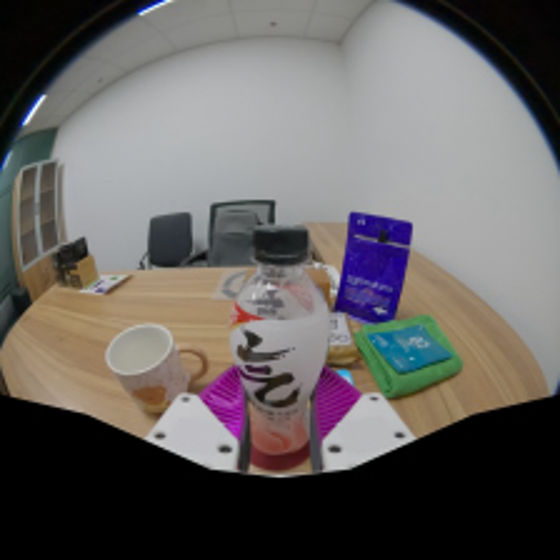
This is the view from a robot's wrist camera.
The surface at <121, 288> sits 53.2 centimetres from the camera.
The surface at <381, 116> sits 89.5 centimetres from the camera.
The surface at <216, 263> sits 119.0 centimetres from the camera.
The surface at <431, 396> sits 21.1 centimetres from the camera.
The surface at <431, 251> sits 73.7 centimetres from the camera.
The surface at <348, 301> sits 40.1 centimetres from the camera.
